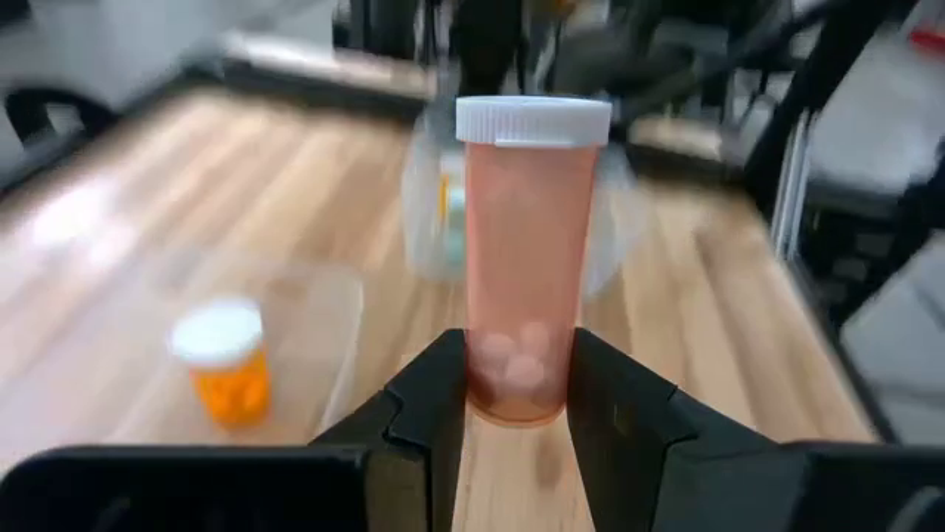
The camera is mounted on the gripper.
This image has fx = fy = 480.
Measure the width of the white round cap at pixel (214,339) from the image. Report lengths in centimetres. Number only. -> 4.6
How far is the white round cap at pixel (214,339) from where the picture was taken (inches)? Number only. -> 10.0
